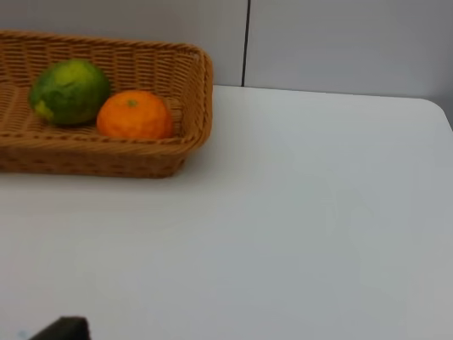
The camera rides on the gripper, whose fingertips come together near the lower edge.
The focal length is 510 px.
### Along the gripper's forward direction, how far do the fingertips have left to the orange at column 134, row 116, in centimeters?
roughly 40.8 cm

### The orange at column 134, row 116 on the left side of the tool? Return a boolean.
true

